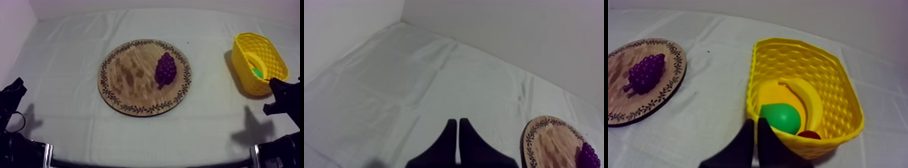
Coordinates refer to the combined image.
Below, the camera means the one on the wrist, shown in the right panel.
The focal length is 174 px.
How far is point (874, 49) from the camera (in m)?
0.615
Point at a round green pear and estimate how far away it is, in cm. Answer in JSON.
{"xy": [781, 117], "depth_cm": 26.8}
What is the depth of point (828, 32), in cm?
61.5
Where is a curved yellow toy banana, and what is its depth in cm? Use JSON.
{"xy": [807, 96], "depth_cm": 35.5}
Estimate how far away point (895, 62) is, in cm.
63.1
